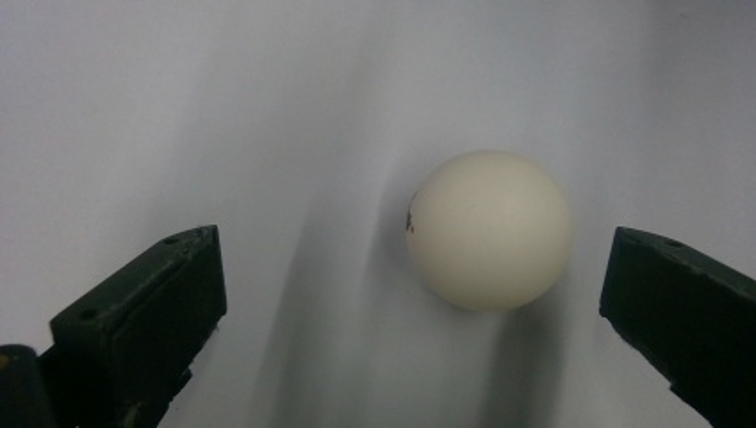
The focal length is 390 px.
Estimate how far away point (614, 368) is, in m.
0.11
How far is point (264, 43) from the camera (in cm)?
14.9
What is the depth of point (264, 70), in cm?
14.6
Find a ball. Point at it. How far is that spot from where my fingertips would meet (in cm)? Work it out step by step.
Where the fingertips would meet: pixel (411, 239), depth ≈ 11.4 cm
Ball: pixel (489, 230), depth ≈ 8.5 cm
Ahead = object depth − fingertip depth = 8.5 − 11.4 = -2.9 cm
Right of the fingertips ≈ 1.5 cm
Down from the fingertips ≈ -0.4 cm
Straight-line distance = √(ahead² + right² + down²) = √((-2.9)² + 1.5² + (-0.4)²) = 3.3 cm
